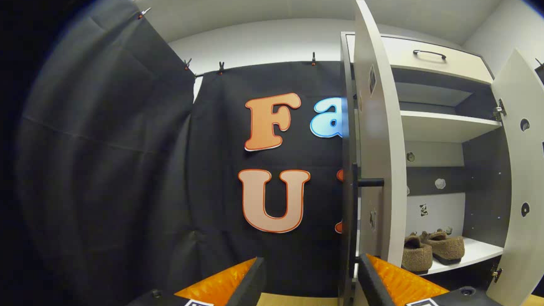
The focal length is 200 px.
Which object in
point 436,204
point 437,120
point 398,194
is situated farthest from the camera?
point 436,204

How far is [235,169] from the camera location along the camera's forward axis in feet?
2.915

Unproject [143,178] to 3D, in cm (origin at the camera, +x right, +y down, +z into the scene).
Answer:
(-50.0, 9.5, 64.2)

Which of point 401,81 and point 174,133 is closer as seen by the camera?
point 401,81

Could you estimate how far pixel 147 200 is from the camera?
0.648 m

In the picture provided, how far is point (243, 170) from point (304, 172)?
0.889 feet

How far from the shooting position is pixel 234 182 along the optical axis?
0.879 m

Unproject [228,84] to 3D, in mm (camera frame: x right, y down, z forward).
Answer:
(-252, -420, 1013)

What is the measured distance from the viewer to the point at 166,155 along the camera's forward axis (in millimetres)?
778

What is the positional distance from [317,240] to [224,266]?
1.536ft

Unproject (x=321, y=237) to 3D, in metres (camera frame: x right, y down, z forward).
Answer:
(0.196, 0.401, 0.746)

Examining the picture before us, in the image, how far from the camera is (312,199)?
0.782 meters

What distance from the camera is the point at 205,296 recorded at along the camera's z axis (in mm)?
79

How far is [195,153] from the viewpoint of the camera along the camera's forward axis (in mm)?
879

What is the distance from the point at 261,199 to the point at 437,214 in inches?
28.68

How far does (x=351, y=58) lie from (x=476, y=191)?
27.86 inches

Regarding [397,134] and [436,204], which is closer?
[397,134]

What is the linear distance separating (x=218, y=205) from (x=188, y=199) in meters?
0.141

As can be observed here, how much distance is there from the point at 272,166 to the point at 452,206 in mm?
788

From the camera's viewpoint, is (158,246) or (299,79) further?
(299,79)

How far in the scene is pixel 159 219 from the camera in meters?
0.672

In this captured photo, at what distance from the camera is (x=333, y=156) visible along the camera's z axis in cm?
79.5

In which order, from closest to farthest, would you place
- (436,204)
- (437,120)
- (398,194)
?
(398,194), (437,120), (436,204)
